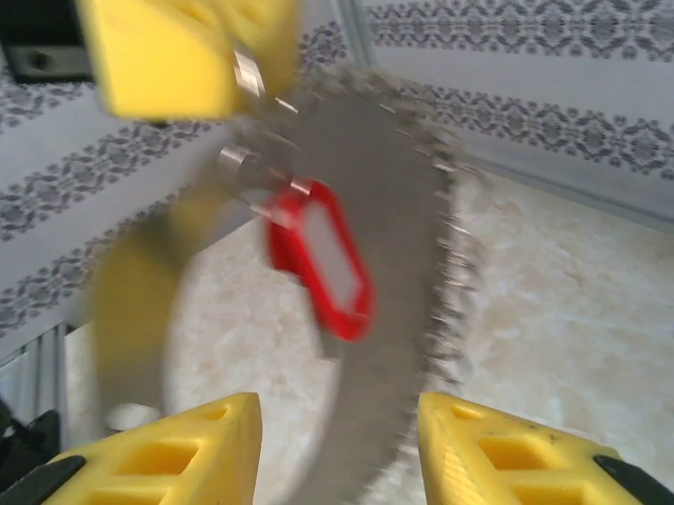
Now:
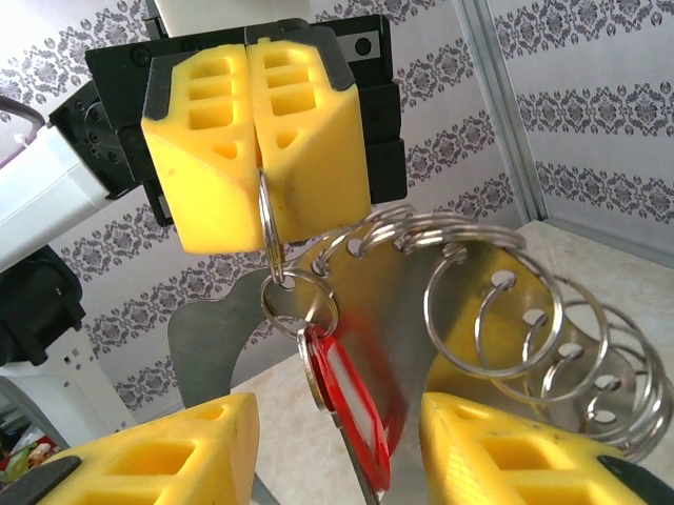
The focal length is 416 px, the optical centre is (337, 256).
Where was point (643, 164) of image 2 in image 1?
[473, 79]
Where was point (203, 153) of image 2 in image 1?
moved
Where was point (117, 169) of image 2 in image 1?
out of view
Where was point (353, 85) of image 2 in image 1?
out of view
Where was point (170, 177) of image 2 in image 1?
moved
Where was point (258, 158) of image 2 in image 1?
moved
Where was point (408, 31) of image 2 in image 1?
out of view
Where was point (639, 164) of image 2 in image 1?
[469, 79]
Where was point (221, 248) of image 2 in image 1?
moved
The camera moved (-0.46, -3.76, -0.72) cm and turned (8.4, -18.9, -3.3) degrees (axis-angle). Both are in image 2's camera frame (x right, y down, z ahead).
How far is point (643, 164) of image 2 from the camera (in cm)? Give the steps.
Match in image 1: (473, 79)
Lens distortion: small
Without the rotation = (473, 79) rotated by (-8.4, 18.9, 3.3) degrees = (648, 135)
Shift in y = 135 - 164 = -29 px
Pixels from centre = 135 - 256 = -121 px
Depth = (focal length * move down - pixels from centre * move ahead) / shift = (416 * (-3.76) - (-121) * (-0.72)) / (-29) = (-1564.16 - 87.12) / (-29) = -1651.28 / (-29) = 56.9 cm
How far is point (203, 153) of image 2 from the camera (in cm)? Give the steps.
Match in image 1: it moved, so can't triangulate
Depth ~ 8.4 cm
